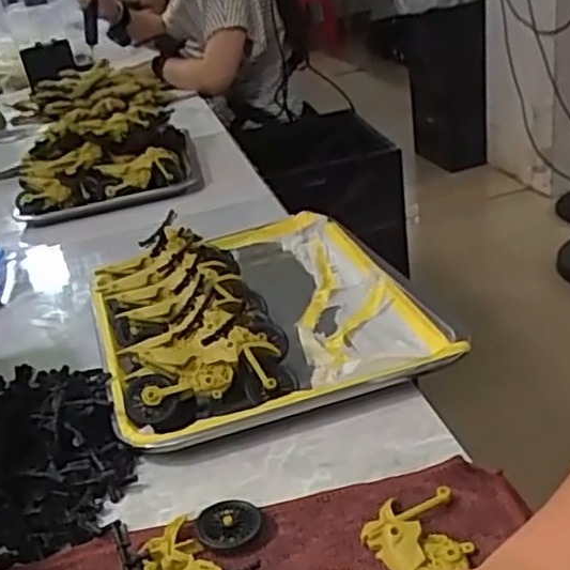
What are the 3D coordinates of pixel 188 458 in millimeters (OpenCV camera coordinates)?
(-64, 115, 474)

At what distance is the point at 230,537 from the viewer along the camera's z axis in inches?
15.05

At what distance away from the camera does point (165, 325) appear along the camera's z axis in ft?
1.99

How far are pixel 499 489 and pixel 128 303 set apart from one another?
1.188 feet

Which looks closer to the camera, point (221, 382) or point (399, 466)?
point (399, 466)

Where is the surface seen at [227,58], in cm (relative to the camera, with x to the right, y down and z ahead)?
(-14.0, -52.6, 182.6)

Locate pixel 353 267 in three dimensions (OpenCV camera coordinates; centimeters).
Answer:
(6.4, -1.4, 70.2)

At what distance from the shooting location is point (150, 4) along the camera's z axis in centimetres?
211.2

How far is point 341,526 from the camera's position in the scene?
38.9 centimetres

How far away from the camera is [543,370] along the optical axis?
2074 millimetres

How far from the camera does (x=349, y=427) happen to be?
0.48 meters

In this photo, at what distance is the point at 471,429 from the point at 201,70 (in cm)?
115.1

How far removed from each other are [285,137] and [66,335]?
4.284 ft

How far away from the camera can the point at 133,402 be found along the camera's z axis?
1.723 feet

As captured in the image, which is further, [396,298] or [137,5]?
[137,5]

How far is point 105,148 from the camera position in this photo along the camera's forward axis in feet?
3.45

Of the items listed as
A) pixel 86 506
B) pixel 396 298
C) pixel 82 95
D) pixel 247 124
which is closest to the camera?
pixel 86 506

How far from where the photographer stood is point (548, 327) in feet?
7.43

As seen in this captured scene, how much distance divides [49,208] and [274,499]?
0.71 metres

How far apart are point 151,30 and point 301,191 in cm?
96.0

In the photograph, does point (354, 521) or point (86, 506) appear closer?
point (354, 521)

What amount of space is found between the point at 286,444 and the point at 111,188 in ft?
2.12

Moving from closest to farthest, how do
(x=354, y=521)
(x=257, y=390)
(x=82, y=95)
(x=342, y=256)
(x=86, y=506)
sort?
(x=354, y=521) < (x=86, y=506) < (x=257, y=390) < (x=342, y=256) < (x=82, y=95)
